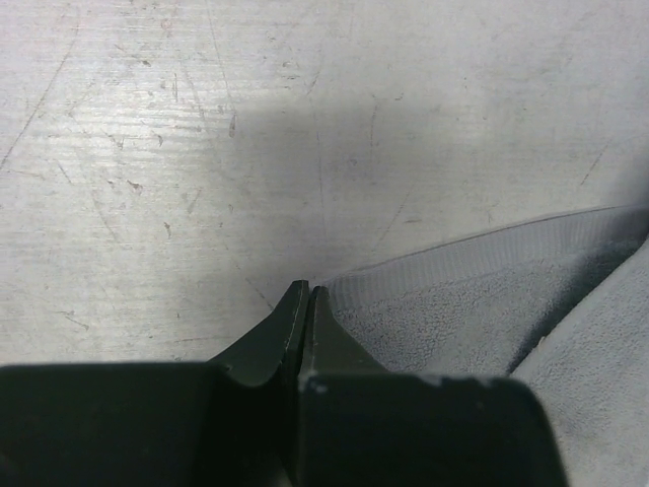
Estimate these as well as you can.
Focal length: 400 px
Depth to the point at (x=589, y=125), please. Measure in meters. ~0.160 meters
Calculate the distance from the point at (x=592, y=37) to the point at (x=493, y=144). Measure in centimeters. ~5.6 centimeters
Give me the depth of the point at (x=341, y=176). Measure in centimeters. ~14.6 centimeters
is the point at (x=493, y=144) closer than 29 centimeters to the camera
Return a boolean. true
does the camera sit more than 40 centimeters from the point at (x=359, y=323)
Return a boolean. false
